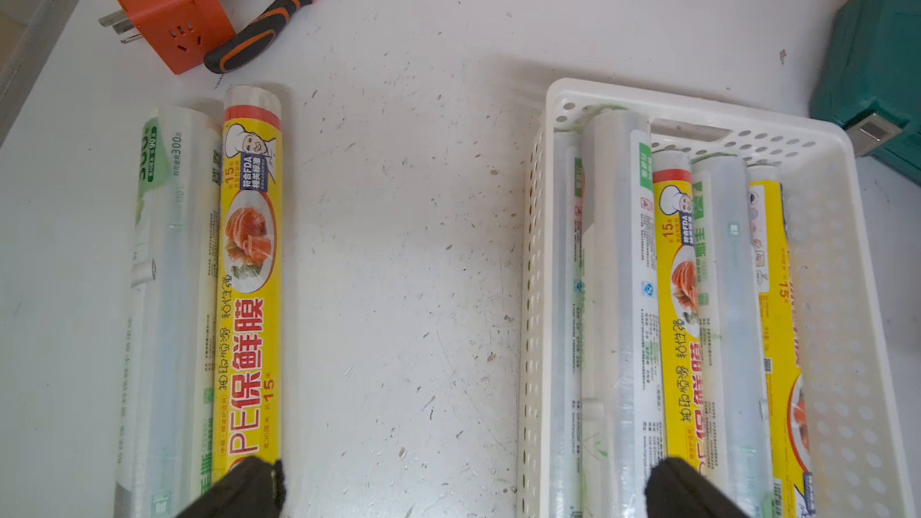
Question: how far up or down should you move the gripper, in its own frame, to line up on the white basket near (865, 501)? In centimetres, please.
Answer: down by 17.8

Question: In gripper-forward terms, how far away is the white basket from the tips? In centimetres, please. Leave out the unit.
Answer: 10.7

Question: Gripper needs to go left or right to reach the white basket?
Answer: right

